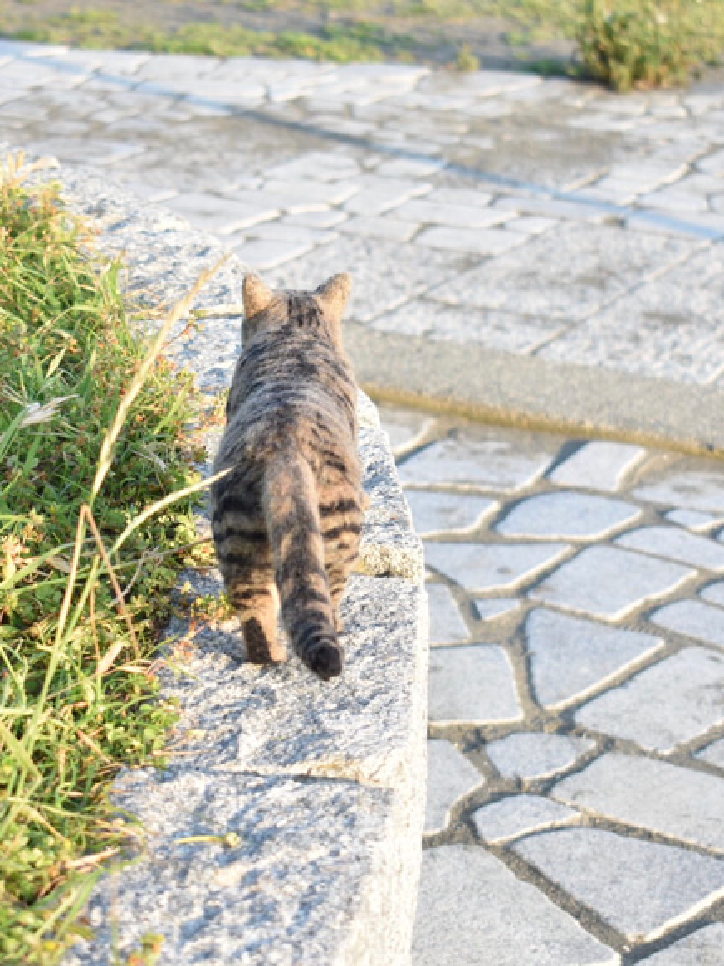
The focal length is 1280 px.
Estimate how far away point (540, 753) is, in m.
3.438
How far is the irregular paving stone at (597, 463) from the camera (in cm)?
490.2
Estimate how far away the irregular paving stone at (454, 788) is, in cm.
334.4
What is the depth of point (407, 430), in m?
5.211
